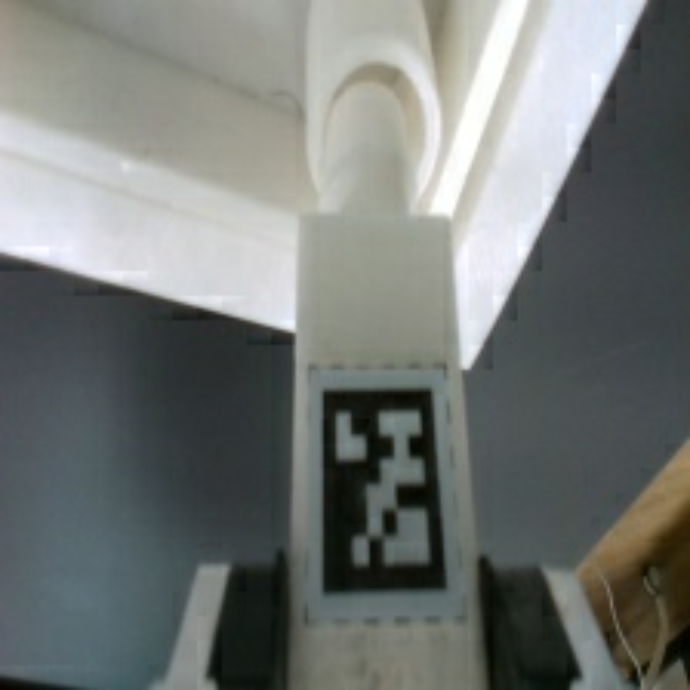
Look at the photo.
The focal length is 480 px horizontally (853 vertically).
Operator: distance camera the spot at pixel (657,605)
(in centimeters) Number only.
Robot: 225.9
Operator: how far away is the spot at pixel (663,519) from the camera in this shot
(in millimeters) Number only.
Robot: 1972
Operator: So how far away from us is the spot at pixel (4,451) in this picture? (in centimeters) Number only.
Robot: 22.2
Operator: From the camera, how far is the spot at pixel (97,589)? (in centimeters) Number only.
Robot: 28.9
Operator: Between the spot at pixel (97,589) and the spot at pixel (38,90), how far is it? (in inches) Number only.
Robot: 8.7
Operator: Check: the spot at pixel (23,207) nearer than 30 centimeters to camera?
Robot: yes
